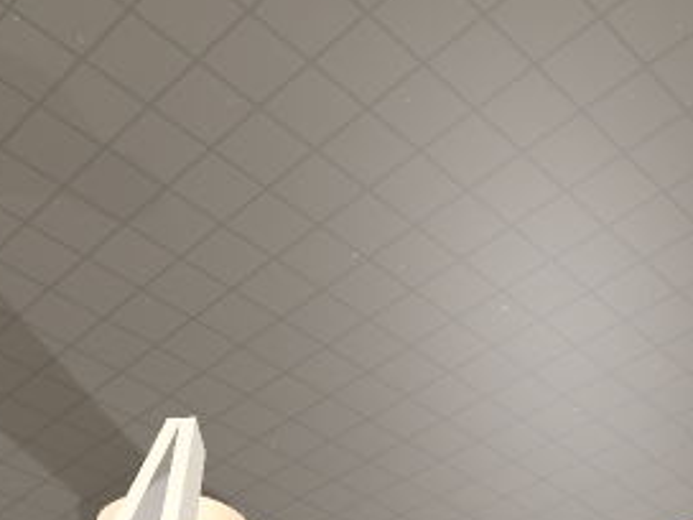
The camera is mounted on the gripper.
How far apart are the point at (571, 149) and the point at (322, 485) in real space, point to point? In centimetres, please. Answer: 26.4
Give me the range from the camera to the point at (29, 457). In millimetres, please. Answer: 522
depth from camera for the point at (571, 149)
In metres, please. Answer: 0.362
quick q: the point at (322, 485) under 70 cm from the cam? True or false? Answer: true
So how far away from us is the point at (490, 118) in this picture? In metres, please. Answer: 0.352
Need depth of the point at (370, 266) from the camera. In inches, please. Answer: 16.2
